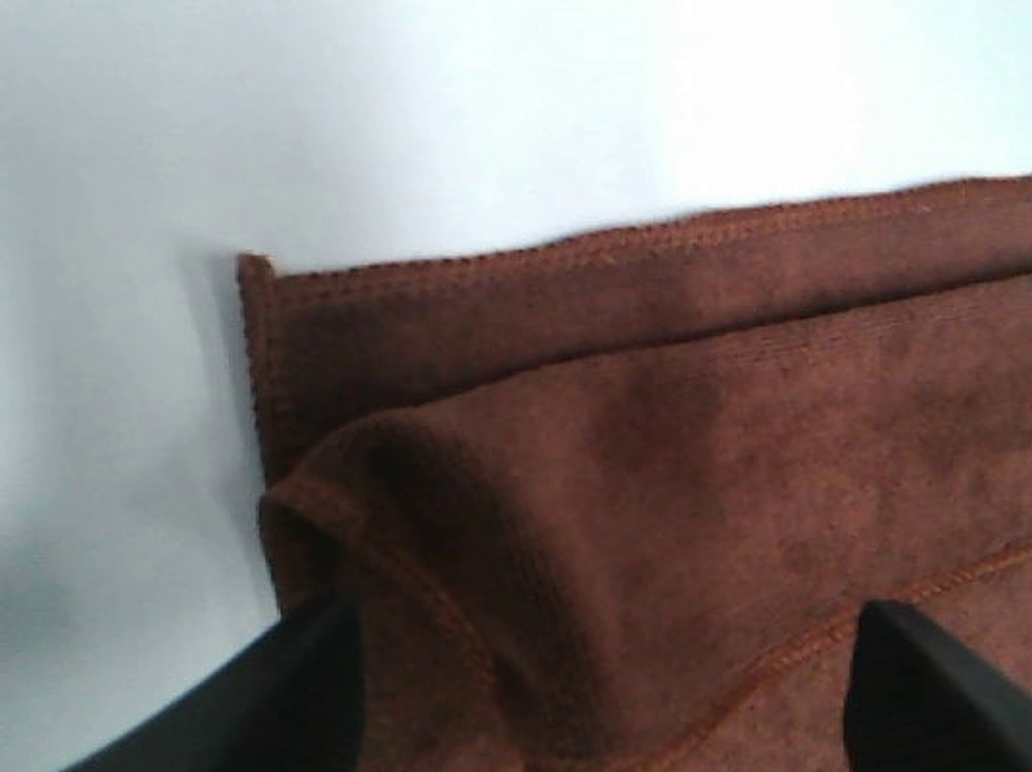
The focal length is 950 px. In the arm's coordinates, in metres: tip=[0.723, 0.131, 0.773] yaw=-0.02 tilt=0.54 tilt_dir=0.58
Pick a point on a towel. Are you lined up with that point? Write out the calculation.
Towel: at (769, 521)
Going straight down, the gripper lands at: (483, 585)
Gap right in the image: about 0.060 m
Gap up in the image: about 0.008 m
Image right, in the arm's axes = (cos(yaw), sin(yaw)) = (cos(-0.02), sin(-0.02)) = (1.000, -0.020)
Image up, in the arm's axes = (-sin(yaw), cos(yaw)) = (0.020, 1.000)
Move = gap right * image right + gap up * image up = 0.060 * (1.000, -0.020) + 0.008 * (0.020, 1.000) = (0.060, 0.007) m
Goal = tip + move = (0.723, 0.131) + (0.060, 0.007) = (0.783, 0.138) m
Length of the move = sqrt(0.060^2 + 0.007^2) = 0.060 m
Lined up (within 0.02 m)? 0.060 >= 0.02, so no
